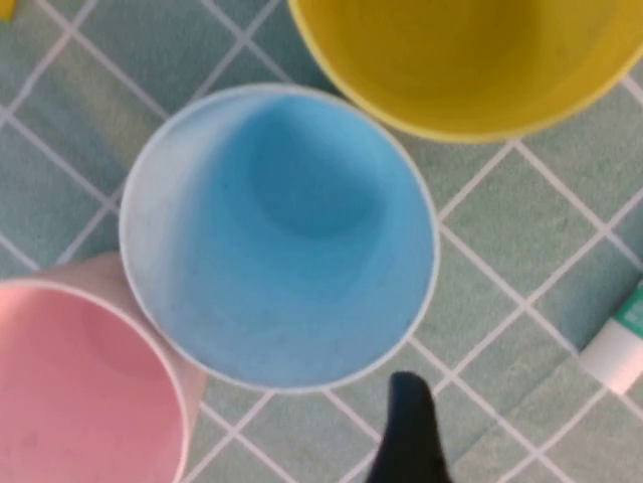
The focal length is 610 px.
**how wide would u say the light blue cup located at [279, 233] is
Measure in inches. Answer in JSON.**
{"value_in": 3.1}

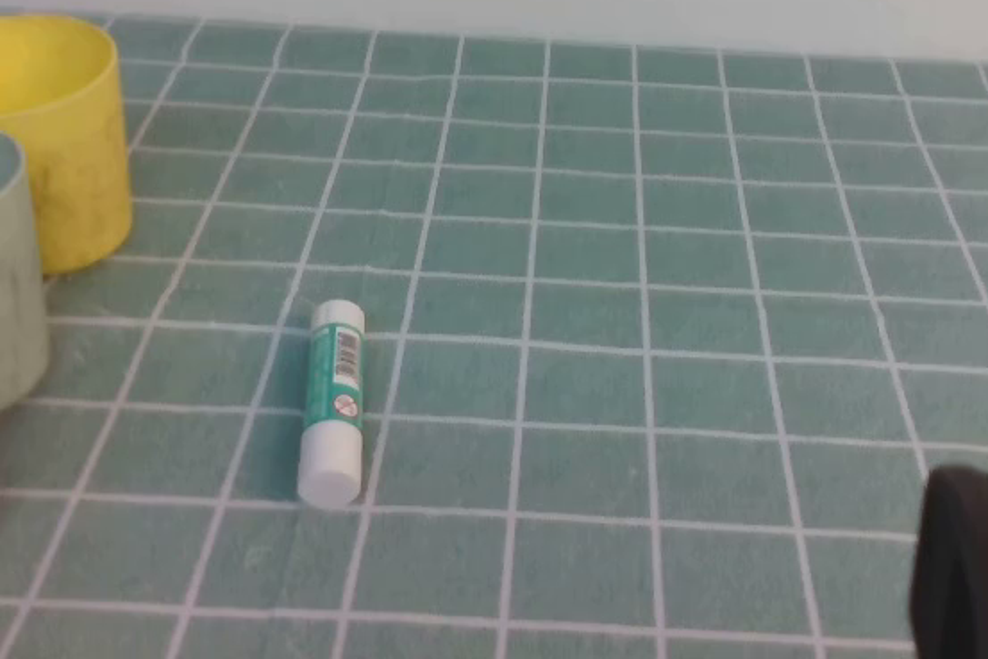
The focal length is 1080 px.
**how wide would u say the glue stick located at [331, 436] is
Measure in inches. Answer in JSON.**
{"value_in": 0.7}

